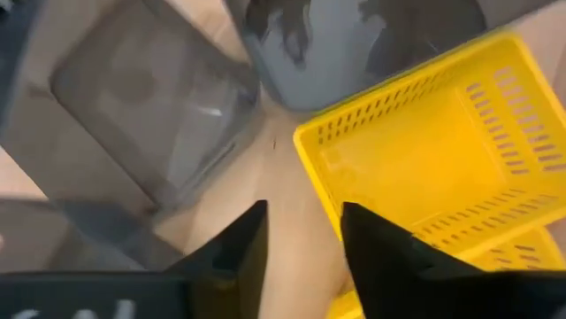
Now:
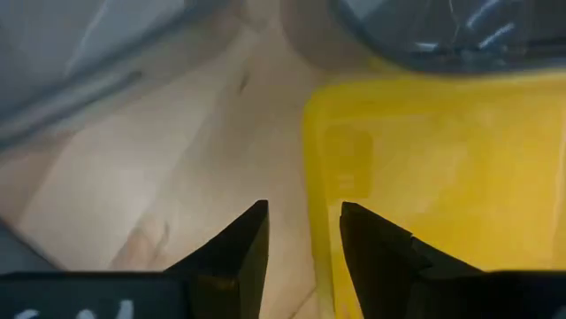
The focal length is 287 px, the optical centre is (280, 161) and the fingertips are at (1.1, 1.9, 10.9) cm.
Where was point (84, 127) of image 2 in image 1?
[207, 188]
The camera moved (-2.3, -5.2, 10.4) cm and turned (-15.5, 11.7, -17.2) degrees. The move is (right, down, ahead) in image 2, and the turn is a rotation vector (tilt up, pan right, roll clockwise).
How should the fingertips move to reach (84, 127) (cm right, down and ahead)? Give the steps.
Match in image 1: (207, 188)
Lens distortion: small
Without the rotation = (207, 188) rotated by (15.5, -11.7, 17.2) degrees = (145, 75)
Shift in x = 145 − 84 = 61 px
Pixels from centre = 145 − 280 = -135 px
Depth = (focal length × move right − pixels from centre × move ahead) ÷ shift = (287 × (-2.3) − (-135) × 10.4) ÷ 61 = (-660.1 − (-1404)) ÷ 61 = 743.9 ÷ 61 = 12.2 cm
Right of the camera ≈ -8.5 cm
Down from the camera ≈ -1.5 cm
From the fingertips = (right, down, depth) − fingertips = (-8.5, -1.5, 12.2) − (1.1, 1.9, 10.9) = (-9.6, -3.4, 1.3) cm
Is that point where the fingertips would close? no
